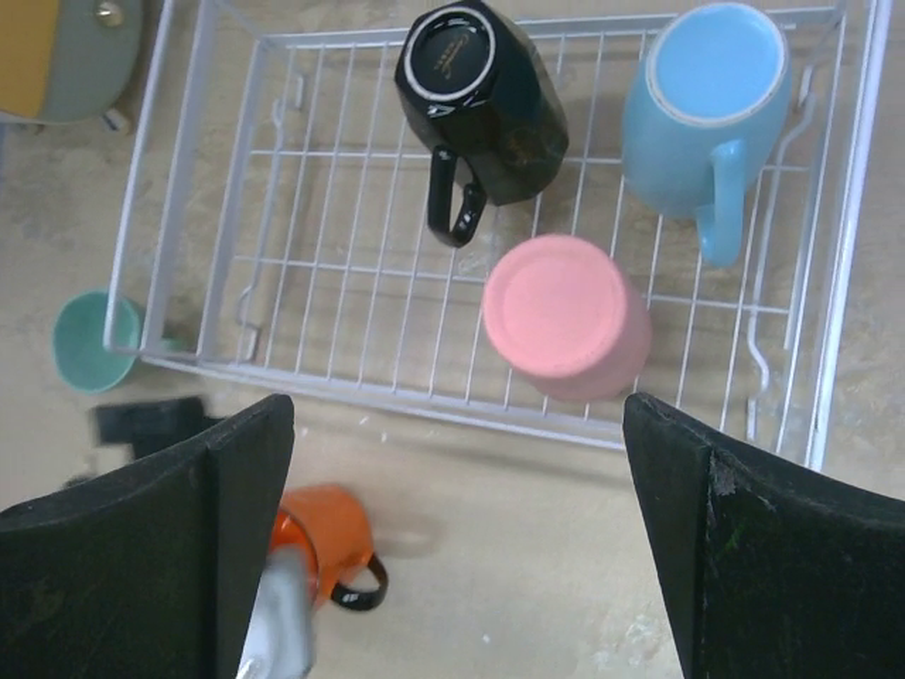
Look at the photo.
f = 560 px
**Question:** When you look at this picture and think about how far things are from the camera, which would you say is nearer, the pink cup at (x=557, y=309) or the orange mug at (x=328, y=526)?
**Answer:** The pink cup.

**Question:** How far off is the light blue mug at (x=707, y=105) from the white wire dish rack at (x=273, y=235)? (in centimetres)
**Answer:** 36.0 cm.

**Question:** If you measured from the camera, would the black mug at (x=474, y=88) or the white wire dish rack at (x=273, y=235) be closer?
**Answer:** The black mug.

